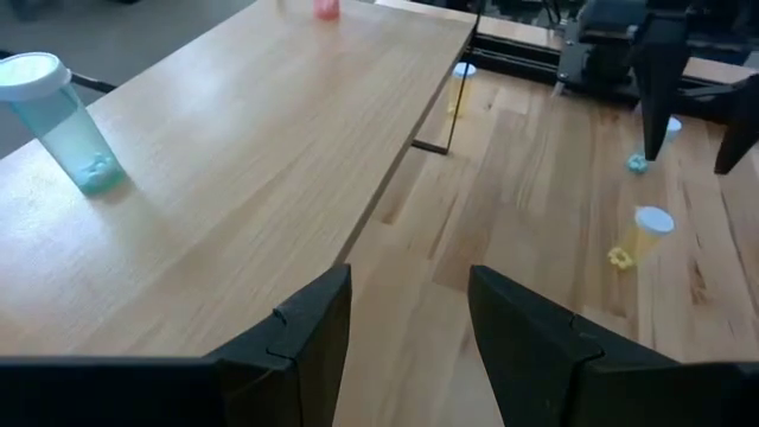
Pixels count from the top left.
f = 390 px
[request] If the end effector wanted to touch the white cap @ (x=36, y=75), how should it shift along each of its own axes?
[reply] 0.152 m to the left, then 0.057 m up, then 0.069 m forward
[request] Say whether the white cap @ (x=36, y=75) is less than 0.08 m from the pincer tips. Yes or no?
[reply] no
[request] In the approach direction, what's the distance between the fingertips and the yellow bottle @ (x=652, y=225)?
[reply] about 0.187 m
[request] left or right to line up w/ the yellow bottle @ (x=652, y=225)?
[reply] right
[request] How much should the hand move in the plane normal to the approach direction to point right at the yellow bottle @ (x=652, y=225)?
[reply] 0.205 m to the right, then 0.055 m down
